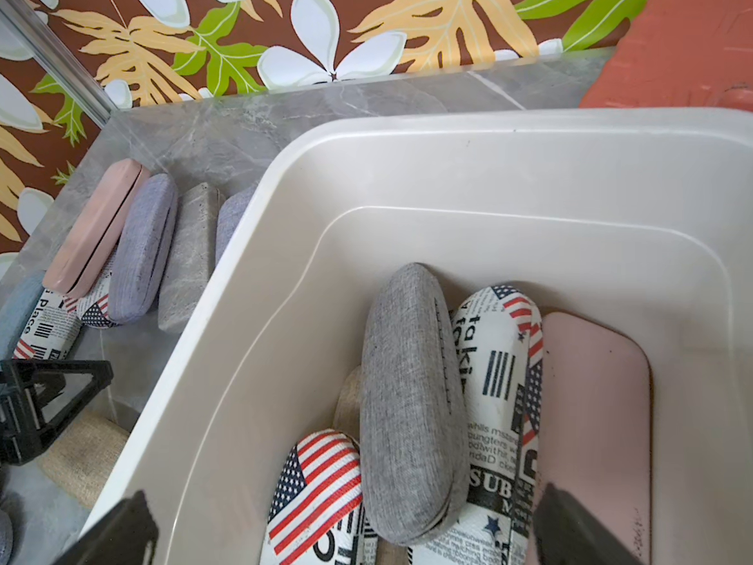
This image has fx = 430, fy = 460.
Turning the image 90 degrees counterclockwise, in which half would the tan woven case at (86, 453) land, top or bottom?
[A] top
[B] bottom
B
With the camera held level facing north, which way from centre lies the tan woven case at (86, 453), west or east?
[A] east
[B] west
B
